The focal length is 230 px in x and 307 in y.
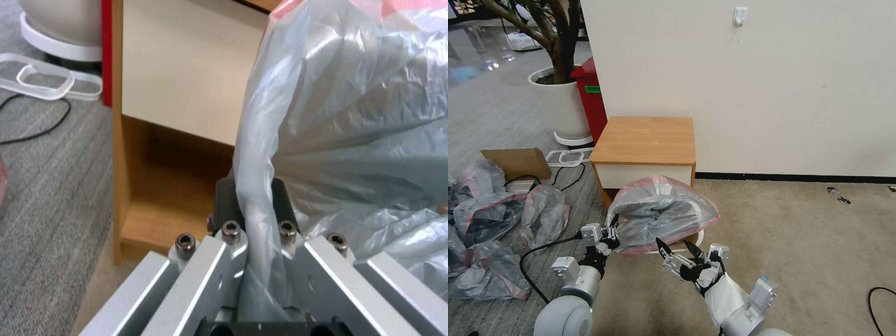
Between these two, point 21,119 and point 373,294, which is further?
point 21,119

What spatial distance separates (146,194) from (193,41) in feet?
1.069

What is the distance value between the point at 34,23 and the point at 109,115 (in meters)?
0.374

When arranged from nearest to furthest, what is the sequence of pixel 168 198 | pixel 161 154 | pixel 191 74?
pixel 191 74 → pixel 168 198 → pixel 161 154

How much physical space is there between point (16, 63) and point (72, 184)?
53.1 cm

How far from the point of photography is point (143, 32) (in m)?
0.276

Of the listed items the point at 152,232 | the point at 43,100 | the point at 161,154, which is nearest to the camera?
the point at 152,232

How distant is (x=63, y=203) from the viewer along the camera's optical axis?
536 mm

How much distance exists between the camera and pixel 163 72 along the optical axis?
0.300 meters

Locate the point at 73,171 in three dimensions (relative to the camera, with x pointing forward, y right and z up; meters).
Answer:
(0.602, -0.401, -0.007)

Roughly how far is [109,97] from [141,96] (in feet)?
2.005

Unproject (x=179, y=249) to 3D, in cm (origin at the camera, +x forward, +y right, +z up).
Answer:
(9.3, -1.8, -2.5)

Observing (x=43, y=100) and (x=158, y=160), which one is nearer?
(x=158, y=160)

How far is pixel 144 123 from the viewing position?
0.504m

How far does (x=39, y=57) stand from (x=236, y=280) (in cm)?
114.0

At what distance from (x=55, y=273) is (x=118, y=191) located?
7.65 inches

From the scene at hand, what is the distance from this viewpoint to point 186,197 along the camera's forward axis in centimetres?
55.7

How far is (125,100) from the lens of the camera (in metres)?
0.315

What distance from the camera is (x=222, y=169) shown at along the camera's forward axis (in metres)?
0.672

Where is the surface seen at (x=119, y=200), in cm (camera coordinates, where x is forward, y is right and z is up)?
(40.1, -18.6, -4.3)

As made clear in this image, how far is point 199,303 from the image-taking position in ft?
0.228

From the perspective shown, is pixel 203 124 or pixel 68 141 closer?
pixel 203 124

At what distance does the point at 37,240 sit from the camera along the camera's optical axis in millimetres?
462
